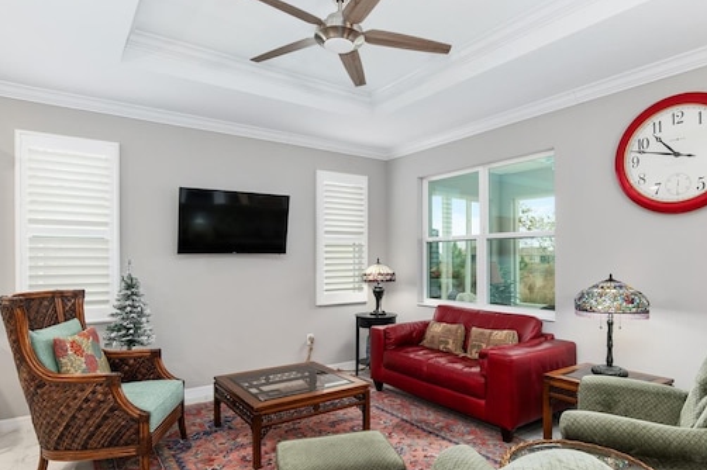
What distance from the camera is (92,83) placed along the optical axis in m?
3.78

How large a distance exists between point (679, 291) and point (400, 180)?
331 centimetres

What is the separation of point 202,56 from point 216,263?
6.43 ft

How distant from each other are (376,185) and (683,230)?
3.44m

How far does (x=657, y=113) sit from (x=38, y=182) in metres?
4.87

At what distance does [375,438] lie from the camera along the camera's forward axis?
2330 mm

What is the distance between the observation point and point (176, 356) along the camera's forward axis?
4385 millimetres

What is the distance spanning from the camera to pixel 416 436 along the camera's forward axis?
11.0 ft

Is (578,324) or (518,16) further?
(578,324)

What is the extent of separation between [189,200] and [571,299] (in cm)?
361

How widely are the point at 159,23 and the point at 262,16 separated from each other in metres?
0.71

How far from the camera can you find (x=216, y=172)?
15.5 ft

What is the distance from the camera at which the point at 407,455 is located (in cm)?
305

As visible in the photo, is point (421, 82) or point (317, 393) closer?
point (317, 393)

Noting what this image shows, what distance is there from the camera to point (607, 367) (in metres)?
3.06

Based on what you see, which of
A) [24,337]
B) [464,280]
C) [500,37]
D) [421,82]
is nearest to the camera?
[24,337]

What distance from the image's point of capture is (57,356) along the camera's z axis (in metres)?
2.89

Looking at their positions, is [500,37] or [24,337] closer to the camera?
[24,337]

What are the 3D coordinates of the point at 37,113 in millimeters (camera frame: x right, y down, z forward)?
(-2608, -998, 3941)

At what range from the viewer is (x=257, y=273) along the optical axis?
4.88 meters

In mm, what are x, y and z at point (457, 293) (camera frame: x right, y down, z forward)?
(1176, 666, 5070)

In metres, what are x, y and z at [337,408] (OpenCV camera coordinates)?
(-0.11, 1.24, 3.17)

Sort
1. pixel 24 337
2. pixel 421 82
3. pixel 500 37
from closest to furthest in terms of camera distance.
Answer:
pixel 24 337
pixel 500 37
pixel 421 82
